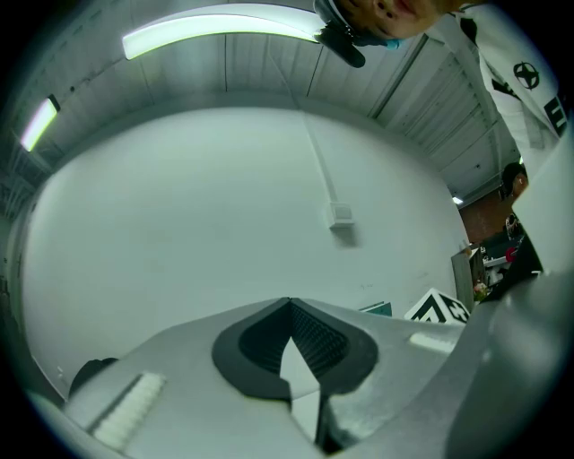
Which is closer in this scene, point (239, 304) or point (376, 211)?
point (239, 304)

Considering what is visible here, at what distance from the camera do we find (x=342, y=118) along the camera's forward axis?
856mm

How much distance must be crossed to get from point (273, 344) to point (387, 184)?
0.882 meters

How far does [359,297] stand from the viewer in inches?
15.80

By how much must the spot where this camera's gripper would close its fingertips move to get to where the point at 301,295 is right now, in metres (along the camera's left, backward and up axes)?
(-0.029, -0.261, -0.139)

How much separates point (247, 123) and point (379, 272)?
956mm

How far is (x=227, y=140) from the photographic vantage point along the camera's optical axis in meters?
0.532

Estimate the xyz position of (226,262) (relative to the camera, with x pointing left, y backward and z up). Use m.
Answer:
(0.179, -0.361, -0.093)

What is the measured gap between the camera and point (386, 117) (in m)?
0.989

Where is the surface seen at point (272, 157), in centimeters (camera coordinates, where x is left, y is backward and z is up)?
(7.2, -53.7, 31.2)

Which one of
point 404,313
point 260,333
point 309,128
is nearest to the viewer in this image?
point 260,333

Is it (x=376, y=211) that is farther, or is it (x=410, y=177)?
(x=410, y=177)

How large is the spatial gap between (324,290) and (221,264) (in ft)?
1.034

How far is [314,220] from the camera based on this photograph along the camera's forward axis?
1.528 ft

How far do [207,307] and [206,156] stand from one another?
566 millimetres

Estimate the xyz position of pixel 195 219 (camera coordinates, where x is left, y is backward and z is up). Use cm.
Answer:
(29.9, -38.4, 3.4)

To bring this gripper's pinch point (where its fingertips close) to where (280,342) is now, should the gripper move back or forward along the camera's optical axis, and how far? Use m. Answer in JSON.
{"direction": "back", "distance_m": 0.028}

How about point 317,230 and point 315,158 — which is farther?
point 315,158

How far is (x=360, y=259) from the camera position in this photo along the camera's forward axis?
0.450 meters

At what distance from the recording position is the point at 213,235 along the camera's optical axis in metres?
0.379

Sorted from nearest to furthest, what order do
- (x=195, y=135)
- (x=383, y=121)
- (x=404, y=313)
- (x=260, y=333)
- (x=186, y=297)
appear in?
(x=260, y=333), (x=186, y=297), (x=404, y=313), (x=195, y=135), (x=383, y=121)

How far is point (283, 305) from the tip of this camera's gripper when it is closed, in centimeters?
2.1

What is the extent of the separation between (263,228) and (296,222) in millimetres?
111

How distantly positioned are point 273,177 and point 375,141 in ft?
3.114

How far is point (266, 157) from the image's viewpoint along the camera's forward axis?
531mm

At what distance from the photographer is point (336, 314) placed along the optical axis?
0.070m

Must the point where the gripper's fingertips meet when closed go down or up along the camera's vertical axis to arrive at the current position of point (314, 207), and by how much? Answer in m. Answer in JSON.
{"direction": "up", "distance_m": 0.135}
